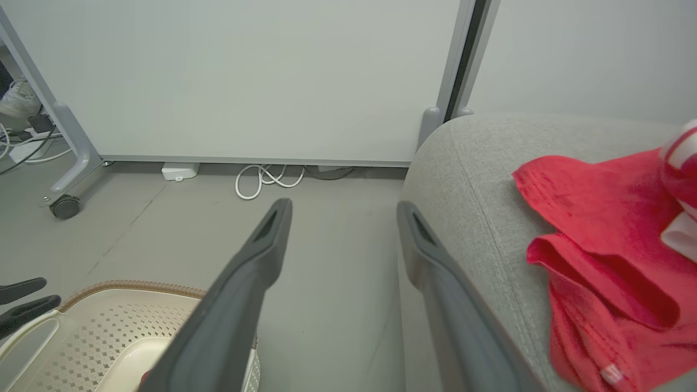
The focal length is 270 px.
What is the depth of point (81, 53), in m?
0.56
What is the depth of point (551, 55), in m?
0.54
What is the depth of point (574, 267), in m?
0.15
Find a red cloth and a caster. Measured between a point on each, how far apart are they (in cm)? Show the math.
Red cloth: at (623, 279), depth ≈ 14.1 cm
Caster: at (66, 206), depth ≈ 64.9 cm
Offset in the image plane ≈ 87.4 cm
Depth offset = 64.9 - 14.1 = 50.8 cm
Total distance = √(offset in the image plane² + depth offset²) = √(87.4² + 50.8²) = 101.1 cm
